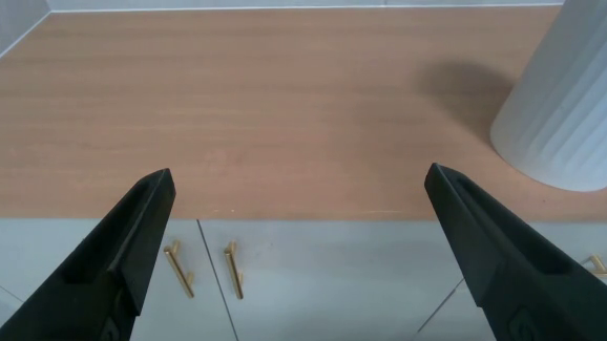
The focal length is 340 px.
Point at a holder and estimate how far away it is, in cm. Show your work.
Pixel: (561, 105)
Edges: (551, 25), (551, 185)
Size in pixels = 185 − 25 = 160 px
True size ≈ 18.8 cm
Distance = focal length × true size / size in pixels = 340 × 18.8 / 160 = 40.0 cm
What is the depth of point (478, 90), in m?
0.579
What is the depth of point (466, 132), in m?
0.507
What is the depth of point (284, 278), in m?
0.583
